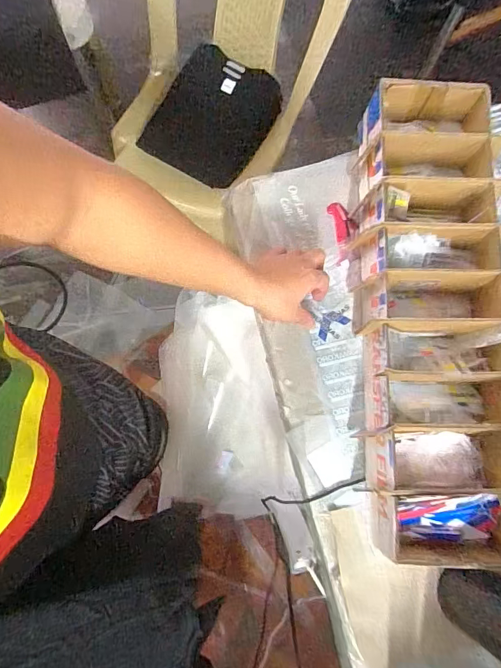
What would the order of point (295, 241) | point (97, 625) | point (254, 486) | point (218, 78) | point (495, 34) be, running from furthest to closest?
point (495, 34) → point (218, 78) → point (254, 486) → point (295, 241) → point (97, 625)

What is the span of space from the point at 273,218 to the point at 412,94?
0.860 ft

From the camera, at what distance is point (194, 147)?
112.3 cm

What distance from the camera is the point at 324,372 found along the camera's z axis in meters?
0.562

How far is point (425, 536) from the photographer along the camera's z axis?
0.482m

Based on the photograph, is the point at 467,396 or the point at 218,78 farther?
the point at 218,78

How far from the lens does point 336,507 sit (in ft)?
1.698

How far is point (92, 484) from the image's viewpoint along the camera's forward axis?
403 mm

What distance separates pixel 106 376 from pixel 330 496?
317 millimetres

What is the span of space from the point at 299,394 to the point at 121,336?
3.047ft

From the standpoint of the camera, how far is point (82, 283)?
1.379 meters

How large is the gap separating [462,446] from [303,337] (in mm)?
237

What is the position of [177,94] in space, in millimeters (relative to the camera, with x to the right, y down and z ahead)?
(-191, -614, 1084)

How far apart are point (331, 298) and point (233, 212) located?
194 millimetres

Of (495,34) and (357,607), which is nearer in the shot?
(357,607)

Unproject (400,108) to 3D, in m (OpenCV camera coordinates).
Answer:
(0.221, -0.333, 0.638)

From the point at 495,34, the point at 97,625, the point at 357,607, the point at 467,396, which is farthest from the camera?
the point at 495,34

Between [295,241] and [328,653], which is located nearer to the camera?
[295,241]

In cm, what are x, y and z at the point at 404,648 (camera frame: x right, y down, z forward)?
(18.1, 37.2, 47.7)

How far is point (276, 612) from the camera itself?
117.4cm

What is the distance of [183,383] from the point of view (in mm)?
1044

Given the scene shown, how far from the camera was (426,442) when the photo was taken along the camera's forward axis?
0.503m

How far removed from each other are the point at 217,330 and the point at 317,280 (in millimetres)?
531
